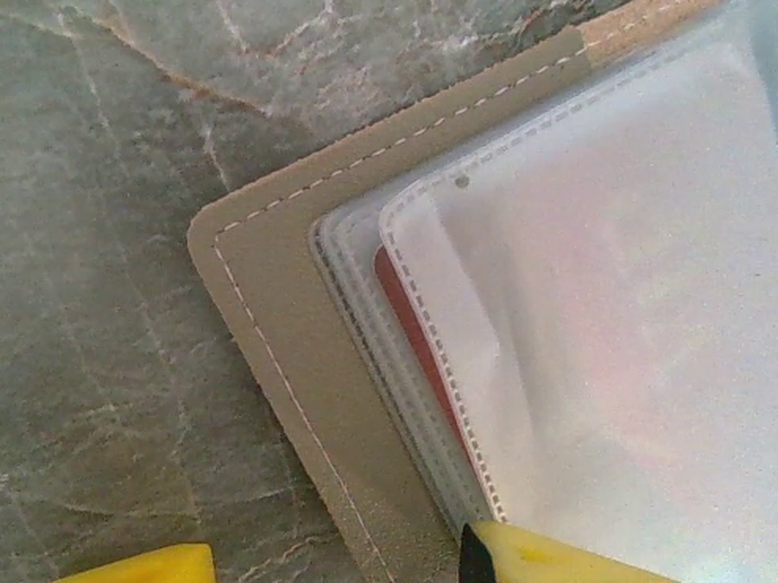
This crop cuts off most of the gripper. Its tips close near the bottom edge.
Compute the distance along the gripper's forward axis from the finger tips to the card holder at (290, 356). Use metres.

0.008 metres.

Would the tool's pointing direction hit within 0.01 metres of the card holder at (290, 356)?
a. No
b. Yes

a

